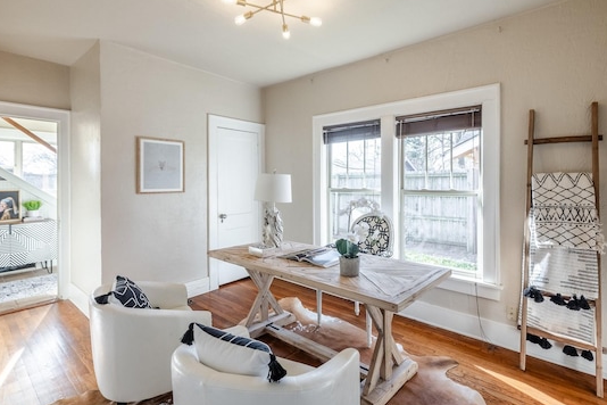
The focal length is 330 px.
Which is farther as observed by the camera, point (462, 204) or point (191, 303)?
point (191, 303)

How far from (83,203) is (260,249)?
2.09m

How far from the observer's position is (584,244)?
7.11ft

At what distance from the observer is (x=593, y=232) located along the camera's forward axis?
7.04 ft

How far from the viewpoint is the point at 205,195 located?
13.1 feet

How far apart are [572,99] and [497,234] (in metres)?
1.15

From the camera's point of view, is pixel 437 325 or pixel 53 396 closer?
pixel 53 396

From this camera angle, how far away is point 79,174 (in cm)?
352

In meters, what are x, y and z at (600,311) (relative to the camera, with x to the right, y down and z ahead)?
(2.00, 0.73, 2.19)

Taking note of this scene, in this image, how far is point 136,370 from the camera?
74.9 inches

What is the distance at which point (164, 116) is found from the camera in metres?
3.53

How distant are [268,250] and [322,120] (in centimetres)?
187

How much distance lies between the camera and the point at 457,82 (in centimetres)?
284

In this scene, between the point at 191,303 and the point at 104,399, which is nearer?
the point at 104,399

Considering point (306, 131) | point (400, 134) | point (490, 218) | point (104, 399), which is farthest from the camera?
point (306, 131)

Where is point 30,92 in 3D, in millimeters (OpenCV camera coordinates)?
(-2835, -1147, 3443)

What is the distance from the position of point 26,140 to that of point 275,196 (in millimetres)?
4982

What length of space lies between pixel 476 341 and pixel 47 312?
414 centimetres

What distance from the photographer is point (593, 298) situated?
2.17 metres

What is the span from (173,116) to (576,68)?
366cm

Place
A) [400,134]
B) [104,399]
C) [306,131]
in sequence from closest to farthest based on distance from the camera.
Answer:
[104,399] < [400,134] < [306,131]

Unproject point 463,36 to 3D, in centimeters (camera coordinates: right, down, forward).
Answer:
(140, -145, 277)

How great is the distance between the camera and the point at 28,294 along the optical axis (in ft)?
13.2
